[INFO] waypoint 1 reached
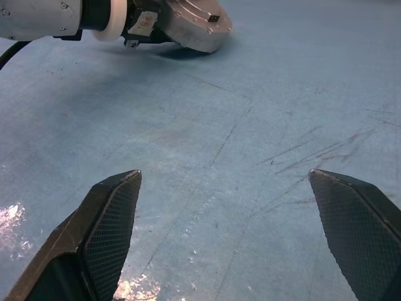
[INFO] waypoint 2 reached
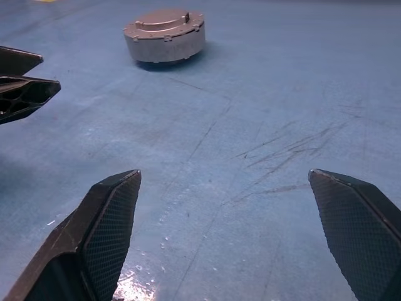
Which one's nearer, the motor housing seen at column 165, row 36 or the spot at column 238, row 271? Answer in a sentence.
Of the motor housing seen at column 165, row 36 and the spot at column 238, row 271, nearest the camera position is the spot at column 238, row 271.
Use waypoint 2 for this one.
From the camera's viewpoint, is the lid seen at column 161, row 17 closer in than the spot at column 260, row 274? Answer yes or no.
no
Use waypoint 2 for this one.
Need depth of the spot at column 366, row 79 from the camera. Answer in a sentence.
From the lens, the spot at column 366, row 79 is about 24.0 cm away.
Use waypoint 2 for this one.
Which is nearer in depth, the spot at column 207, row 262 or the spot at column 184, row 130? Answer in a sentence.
Comparing the spot at column 207, row 262 with the spot at column 184, row 130, the nearer to the camera is the spot at column 207, row 262.
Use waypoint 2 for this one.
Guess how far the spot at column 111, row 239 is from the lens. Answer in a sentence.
Along the camera's viewing axis, the spot at column 111, row 239 is 7.2 cm out.
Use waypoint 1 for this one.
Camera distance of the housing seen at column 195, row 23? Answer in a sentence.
The camera is separated from the housing seen at column 195, row 23 by 25.4 cm.
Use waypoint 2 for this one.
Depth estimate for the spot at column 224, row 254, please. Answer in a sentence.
Along the camera's viewing axis, the spot at column 224, row 254 is 13.1 cm out.
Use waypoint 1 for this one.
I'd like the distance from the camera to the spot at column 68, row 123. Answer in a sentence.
Relative to the camera, the spot at column 68, row 123 sits at a depth of 20.9 cm.
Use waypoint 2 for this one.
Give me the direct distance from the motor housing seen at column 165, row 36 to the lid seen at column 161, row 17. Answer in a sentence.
Going straight from the motor housing seen at column 165, row 36 to the lid seen at column 161, row 17 covers 3.8 cm.
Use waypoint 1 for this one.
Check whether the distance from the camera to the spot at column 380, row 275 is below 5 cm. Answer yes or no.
no
